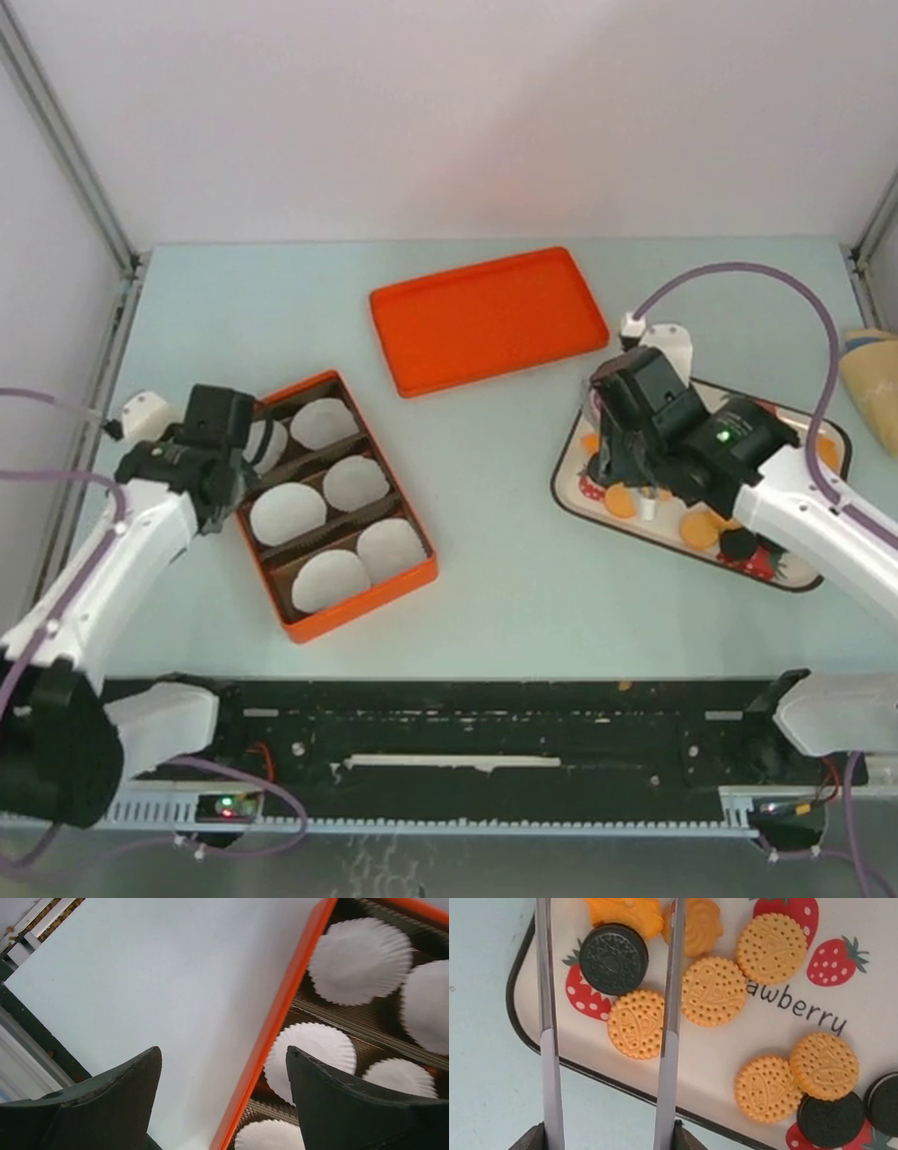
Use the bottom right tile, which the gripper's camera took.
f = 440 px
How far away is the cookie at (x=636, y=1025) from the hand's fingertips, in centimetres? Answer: 16.4 centimetres
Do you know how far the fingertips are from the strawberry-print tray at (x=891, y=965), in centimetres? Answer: 27.2 centimetres
